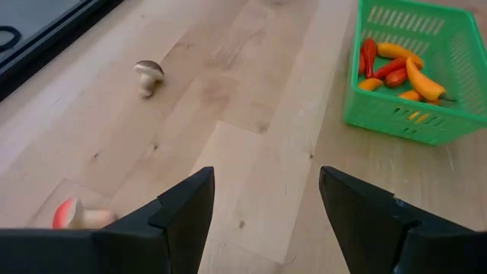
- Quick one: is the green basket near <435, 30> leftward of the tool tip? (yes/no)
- no
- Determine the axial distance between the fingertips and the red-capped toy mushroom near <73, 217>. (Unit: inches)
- 1.5 inches
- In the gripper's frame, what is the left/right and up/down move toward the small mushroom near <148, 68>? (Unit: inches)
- left by 4.1 inches; up by 1.5 inches
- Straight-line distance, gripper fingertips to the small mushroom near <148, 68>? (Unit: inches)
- 7.3 inches
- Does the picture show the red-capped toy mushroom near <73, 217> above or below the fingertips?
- below
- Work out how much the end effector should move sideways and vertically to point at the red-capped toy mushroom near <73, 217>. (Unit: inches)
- left by 4.9 inches; down by 1.9 inches
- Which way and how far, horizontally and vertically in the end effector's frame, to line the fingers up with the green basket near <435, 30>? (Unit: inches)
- right by 7.7 inches; up by 3.0 inches
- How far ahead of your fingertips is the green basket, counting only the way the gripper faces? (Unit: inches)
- 7.6 inches
